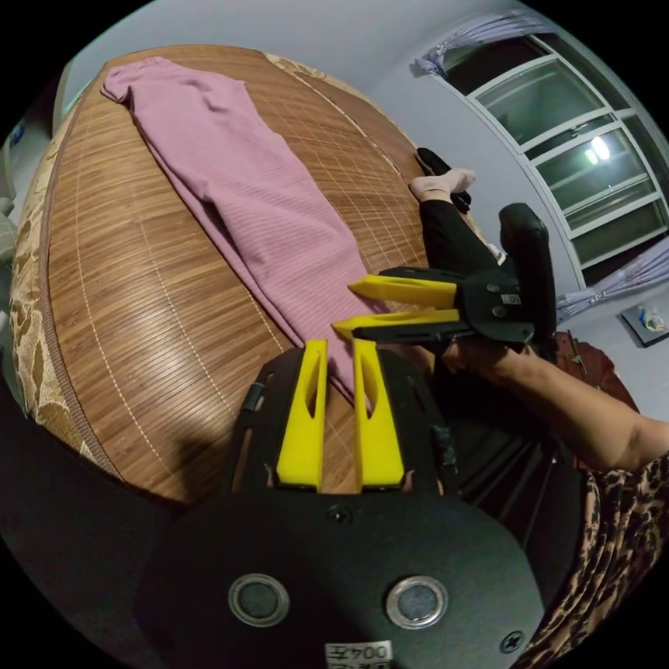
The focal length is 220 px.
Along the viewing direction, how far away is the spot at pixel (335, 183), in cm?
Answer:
34.5 cm
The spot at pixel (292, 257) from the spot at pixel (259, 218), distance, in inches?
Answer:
2.3 in
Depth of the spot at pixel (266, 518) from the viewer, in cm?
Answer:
4.2 cm
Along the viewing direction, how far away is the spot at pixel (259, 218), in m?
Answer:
0.219 m
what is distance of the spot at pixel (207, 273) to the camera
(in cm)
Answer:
18.1 cm
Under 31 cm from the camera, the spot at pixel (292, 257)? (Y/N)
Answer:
Y
